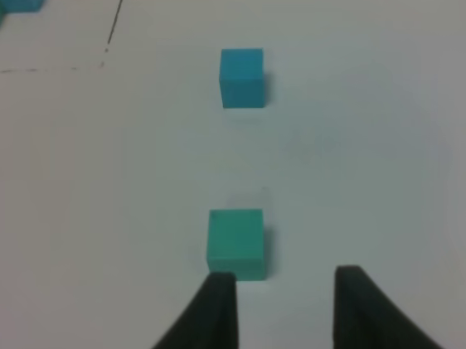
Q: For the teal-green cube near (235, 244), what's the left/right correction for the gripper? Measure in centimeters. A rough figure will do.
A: left by 2
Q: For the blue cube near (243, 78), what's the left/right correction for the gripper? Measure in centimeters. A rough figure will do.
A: left by 2
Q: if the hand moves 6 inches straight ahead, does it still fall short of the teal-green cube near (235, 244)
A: Yep.
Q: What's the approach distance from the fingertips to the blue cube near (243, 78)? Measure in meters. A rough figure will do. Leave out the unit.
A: 0.35
